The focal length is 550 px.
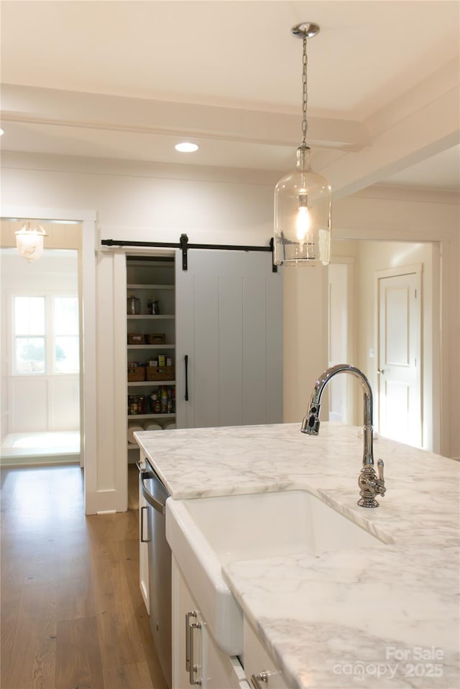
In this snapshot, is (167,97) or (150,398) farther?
(150,398)

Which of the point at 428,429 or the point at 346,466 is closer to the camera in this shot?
the point at 346,466

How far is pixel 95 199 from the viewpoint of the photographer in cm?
416

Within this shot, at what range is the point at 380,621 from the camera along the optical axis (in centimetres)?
92

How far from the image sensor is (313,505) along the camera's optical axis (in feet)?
5.76

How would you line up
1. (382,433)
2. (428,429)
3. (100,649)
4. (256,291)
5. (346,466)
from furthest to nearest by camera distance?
1. (382,433)
2. (428,429)
3. (256,291)
4. (100,649)
5. (346,466)

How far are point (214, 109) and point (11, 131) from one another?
51.1 inches

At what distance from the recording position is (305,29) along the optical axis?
247cm

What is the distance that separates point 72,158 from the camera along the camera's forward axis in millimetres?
4078

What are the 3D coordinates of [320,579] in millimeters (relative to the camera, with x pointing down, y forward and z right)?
(466, 1091, 178)

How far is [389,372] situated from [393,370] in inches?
4.0

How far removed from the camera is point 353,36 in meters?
2.55

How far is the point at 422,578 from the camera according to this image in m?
1.09

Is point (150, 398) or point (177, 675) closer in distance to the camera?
point (177, 675)

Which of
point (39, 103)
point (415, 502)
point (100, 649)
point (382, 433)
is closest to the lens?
point (415, 502)

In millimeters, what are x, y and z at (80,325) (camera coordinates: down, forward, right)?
(-226, 6535, -1776)

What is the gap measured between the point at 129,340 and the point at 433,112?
3590 millimetres

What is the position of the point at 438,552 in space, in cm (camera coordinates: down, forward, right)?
(47, 123, 47)

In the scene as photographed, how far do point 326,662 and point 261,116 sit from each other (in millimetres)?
3213

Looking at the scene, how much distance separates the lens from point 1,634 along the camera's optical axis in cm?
250

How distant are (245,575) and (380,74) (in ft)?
9.00

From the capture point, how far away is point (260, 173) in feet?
14.8

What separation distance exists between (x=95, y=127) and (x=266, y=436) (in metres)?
2.04
